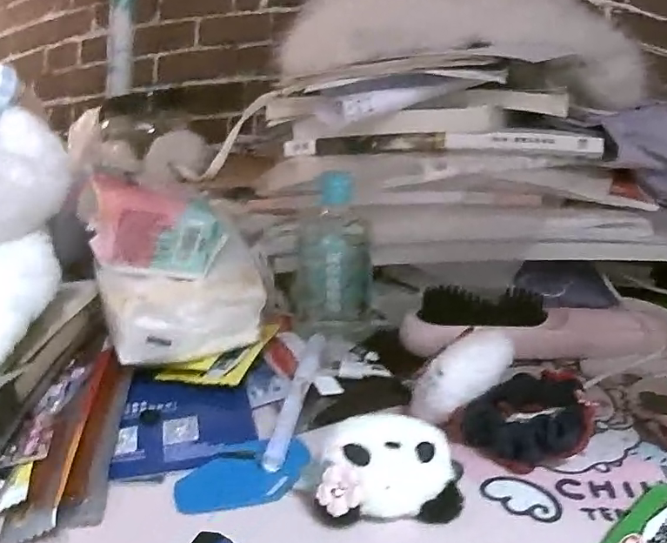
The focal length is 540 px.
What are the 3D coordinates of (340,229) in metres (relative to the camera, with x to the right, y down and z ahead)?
(0.004, -0.028, 0.354)

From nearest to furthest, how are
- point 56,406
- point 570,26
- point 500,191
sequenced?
point 56,406
point 500,191
point 570,26

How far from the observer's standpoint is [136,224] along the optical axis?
0.320m

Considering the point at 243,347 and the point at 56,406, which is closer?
the point at 56,406

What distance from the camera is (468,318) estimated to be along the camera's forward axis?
32.6 centimetres

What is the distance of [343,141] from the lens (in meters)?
0.443

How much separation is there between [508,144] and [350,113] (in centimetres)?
12.3

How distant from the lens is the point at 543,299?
14.56 inches

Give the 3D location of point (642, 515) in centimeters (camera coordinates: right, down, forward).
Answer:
(13.7, 10.7, 19.3)

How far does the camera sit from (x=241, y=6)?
674mm

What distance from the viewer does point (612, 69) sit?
1.481ft

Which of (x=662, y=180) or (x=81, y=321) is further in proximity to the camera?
(x=662, y=180)

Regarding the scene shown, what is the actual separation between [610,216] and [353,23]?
0.296 m

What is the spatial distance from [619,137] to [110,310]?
0.389 m

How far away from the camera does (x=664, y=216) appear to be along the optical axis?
376 mm

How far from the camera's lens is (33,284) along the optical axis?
0.799 ft

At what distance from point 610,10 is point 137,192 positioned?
0.620 metres

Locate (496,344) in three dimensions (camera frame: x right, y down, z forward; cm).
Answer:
(8.6, 3.8, 27.2)

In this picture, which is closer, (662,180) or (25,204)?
(25,204)

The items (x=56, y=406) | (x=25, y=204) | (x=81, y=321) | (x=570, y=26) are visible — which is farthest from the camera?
(x=570, y=26)

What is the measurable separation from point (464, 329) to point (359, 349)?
0.071 m

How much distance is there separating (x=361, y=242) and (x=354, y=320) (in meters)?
0.056

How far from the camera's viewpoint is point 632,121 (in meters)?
0.400
